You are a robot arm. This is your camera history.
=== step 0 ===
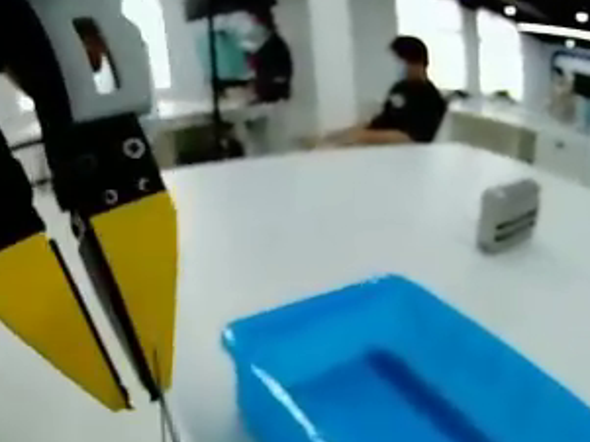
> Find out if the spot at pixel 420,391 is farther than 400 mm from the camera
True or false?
False
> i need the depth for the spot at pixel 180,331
277 mm
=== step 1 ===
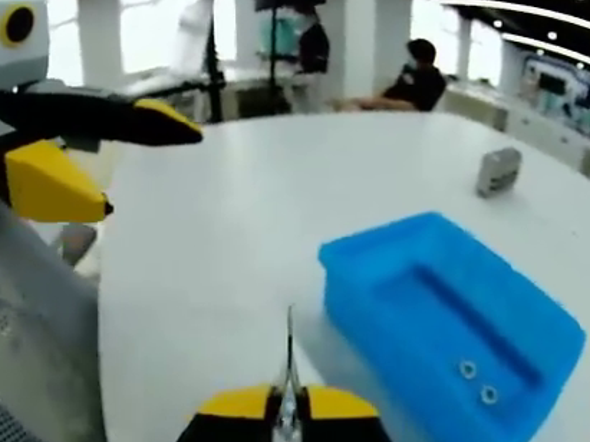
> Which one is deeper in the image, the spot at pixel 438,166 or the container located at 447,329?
The spot at pixel 438,166
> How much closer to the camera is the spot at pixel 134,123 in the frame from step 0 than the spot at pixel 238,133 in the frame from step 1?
544 mm
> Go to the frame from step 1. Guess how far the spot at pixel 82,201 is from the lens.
85 mm
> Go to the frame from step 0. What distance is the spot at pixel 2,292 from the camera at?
68 mm
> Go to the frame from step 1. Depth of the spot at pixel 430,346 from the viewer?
184 mm
